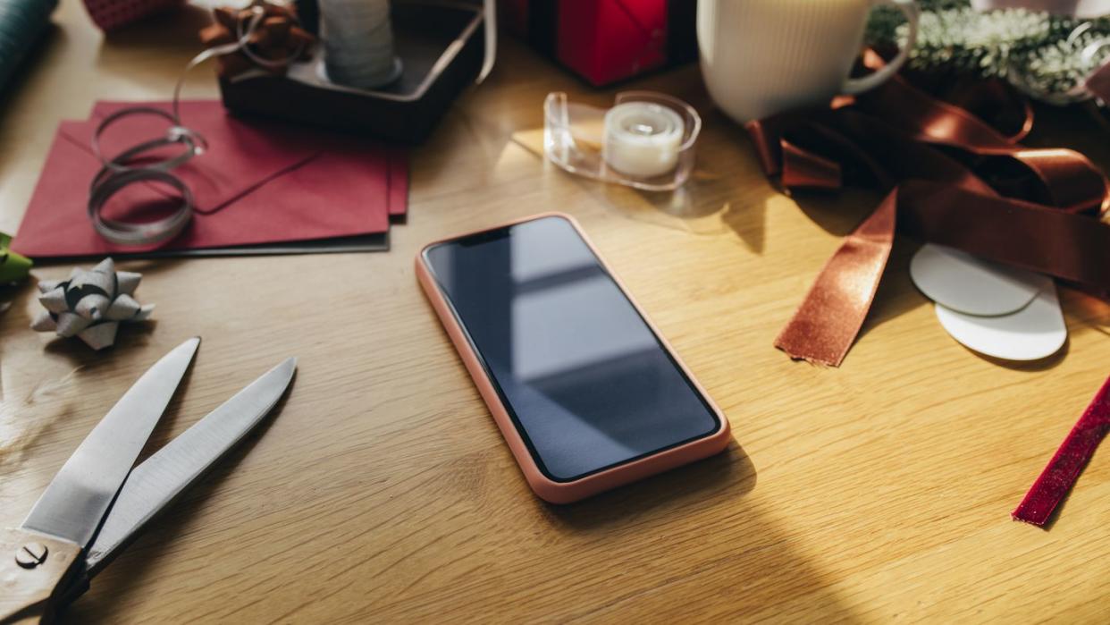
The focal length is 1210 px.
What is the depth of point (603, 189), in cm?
62.2
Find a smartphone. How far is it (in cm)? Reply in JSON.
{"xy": [567, 358], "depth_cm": 51.0}
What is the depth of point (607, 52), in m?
0.681
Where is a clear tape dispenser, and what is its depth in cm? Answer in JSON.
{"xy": [624, 139], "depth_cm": 61.2}
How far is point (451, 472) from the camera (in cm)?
48.5
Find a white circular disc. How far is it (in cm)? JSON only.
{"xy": [972, 282], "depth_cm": 56.6}
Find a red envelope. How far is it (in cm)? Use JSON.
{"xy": [222, 184], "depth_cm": 60.9}
